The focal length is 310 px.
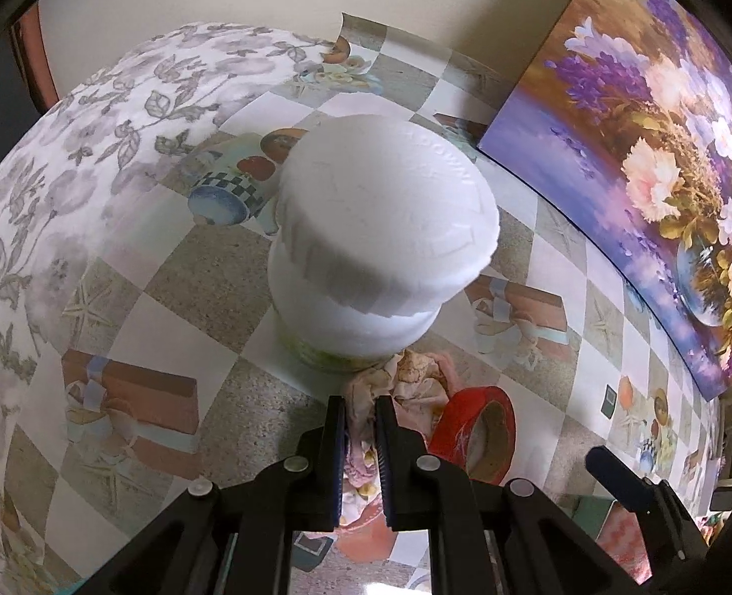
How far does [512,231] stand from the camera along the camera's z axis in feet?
0.70

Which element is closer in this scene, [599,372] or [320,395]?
[320,395]

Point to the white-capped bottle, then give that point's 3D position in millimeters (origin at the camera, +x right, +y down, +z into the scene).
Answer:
[382, 232], at (3, -14, 63)

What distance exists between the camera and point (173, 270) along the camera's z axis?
0.14 metres

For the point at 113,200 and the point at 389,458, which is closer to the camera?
the point at 389,458

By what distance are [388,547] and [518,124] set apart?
1.033ft

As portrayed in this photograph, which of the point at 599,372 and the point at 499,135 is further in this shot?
the point at 499,135

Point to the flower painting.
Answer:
(656, 158)

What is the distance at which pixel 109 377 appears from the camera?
115 millimetres

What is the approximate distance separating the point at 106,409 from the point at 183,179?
0.15 m

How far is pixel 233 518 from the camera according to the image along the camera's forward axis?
58mm

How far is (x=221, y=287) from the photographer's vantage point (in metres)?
0.15

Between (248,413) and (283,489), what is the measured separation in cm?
7.4

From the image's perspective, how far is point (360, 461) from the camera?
0.11 meters

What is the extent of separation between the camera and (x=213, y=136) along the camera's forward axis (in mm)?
185

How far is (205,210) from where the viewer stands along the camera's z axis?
0.16 meters

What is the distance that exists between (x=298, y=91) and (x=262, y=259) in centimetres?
17.4

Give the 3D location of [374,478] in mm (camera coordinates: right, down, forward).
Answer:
(4, 73, 109)

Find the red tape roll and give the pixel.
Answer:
(476, 432)

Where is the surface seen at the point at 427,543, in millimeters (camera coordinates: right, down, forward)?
(35, 130, 123)
